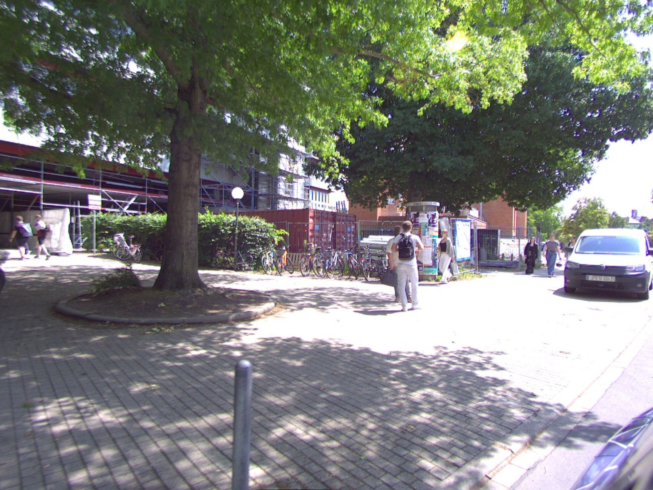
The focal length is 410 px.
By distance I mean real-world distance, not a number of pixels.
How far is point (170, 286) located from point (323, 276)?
313 inches

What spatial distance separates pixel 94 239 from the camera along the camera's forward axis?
19014 millimetres

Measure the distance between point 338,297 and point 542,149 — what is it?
2182 centimetres

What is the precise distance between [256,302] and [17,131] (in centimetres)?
505

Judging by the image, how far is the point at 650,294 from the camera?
35.1ft

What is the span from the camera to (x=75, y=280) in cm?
1025

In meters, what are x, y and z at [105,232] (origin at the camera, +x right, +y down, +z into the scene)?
(-11.02, -0.62, 19.45)

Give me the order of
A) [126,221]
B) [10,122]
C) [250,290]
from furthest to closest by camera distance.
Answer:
1. [126,221]
2. [250,290]
3. [10,122]

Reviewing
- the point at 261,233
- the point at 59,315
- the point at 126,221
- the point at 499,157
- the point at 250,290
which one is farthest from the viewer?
the point at 499,157

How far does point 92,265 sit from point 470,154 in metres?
20.6

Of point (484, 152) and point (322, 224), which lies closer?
point (322, 224)

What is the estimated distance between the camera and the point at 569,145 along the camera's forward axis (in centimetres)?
2313

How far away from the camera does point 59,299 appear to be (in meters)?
7.64

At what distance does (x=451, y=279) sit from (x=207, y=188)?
1958 centimetres

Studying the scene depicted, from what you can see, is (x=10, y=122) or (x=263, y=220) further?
(x=263, y=220)

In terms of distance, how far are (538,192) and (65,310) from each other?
1107 inches

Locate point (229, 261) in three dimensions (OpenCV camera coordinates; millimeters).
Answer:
(-3811, 626, 15644)

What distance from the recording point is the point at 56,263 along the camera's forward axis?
1383 centimetres

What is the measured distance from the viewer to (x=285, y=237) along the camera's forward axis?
59.4 feet

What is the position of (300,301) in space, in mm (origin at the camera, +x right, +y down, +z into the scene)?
(-570, 1146, 8594)

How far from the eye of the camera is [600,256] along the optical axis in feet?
36.6

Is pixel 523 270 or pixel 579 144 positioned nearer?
pixel 523 270

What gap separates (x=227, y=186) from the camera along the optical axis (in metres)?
32.9
